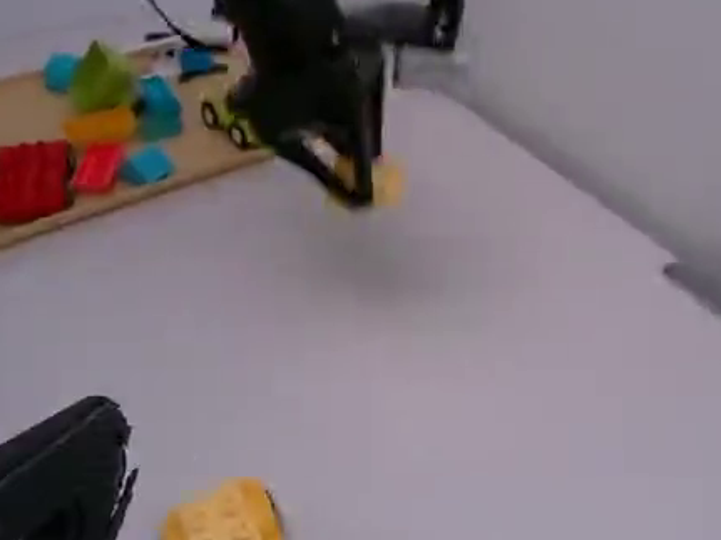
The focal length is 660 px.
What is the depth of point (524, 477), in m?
0.408
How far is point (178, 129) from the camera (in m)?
0.664
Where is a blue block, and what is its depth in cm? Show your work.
Position in the image: (146, 166)
Opposite edges: (123, 176), (170, 157)
Size in pixels = sqrt((170 - 123)^2 + (176 - 157)^2) = 51 px
Actual size ≈ 4.4 cm
Depth = focal length * actual size / size in pixels = 660 * 4.4 / 51 = 56.9 cm
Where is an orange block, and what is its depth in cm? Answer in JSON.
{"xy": [109, 124], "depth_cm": 63.0}
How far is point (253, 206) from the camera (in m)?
0.590
